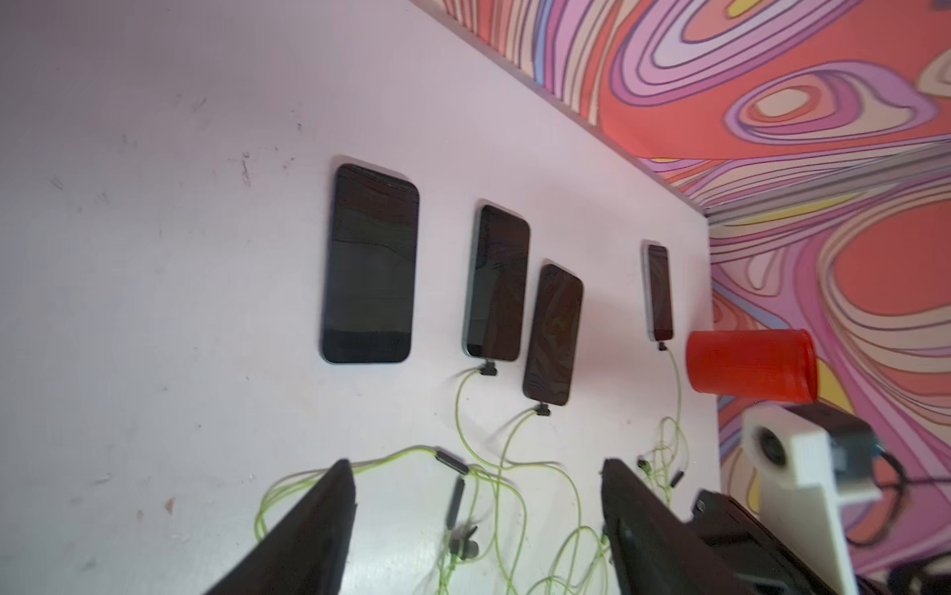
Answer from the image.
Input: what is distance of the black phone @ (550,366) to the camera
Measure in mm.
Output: ~380mm.
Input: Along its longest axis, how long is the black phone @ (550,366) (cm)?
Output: ~14.9cm.
